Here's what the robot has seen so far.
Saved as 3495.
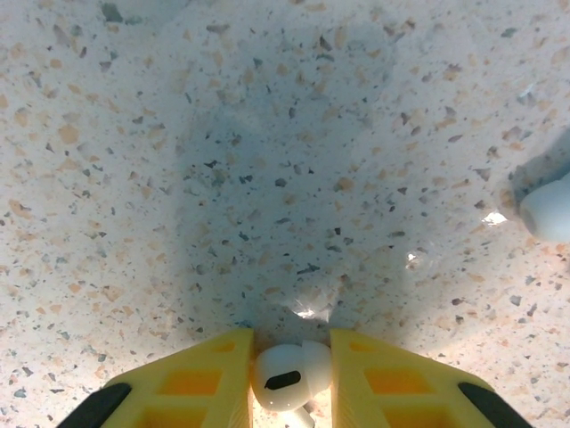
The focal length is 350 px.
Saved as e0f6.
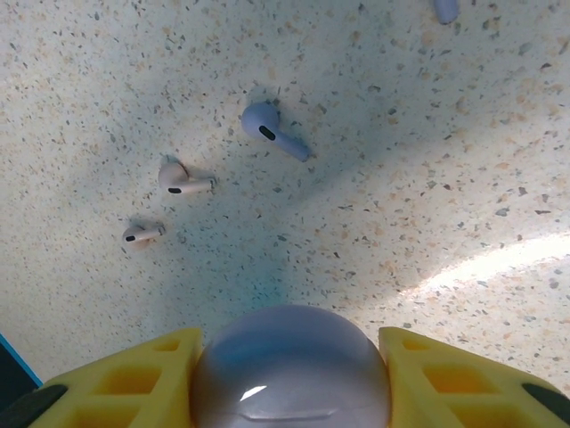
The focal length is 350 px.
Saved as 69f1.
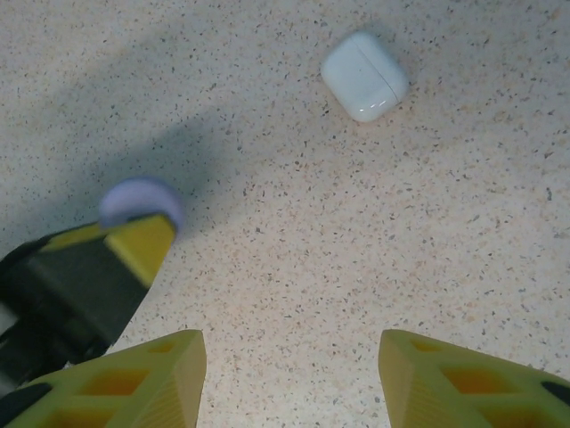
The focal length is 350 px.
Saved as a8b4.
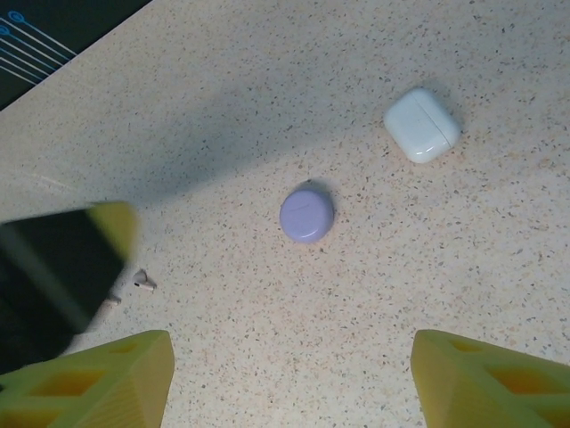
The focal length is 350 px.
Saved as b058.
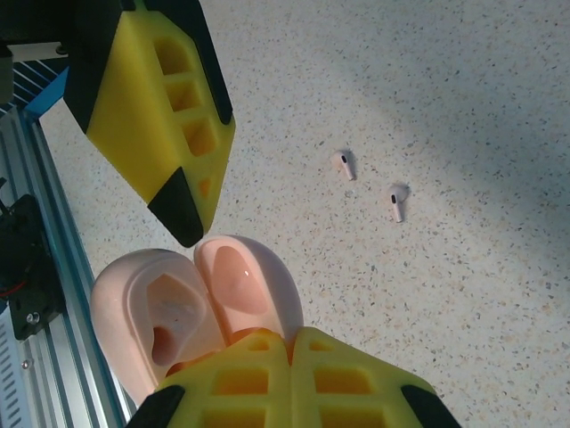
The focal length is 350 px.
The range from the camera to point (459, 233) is 11.0 inches.
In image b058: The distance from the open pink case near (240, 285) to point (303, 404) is 1.3 inches.
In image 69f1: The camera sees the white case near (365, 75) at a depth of 9.0 inches.
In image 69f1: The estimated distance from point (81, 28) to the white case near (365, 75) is 12.0 inches.
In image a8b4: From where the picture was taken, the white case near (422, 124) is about 10.7 inches away.
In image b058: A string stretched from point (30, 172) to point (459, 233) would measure 22.8 inches.
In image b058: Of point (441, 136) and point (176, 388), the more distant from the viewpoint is point (441, 136).
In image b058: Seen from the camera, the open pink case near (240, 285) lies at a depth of 3.3 inches.
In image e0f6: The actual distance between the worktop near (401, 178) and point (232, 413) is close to 4.1 inches.
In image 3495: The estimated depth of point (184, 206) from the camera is 3.2 inches.
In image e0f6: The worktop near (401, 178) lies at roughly 5.4 inches from the camera.
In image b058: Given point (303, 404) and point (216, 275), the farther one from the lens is point (216, 275).
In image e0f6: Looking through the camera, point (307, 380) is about 2.9 inches away.
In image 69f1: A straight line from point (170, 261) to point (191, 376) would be 8.8 inches long.
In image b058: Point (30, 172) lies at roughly 20.3 inches from the camera.
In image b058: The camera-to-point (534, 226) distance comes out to 10.3 inches.
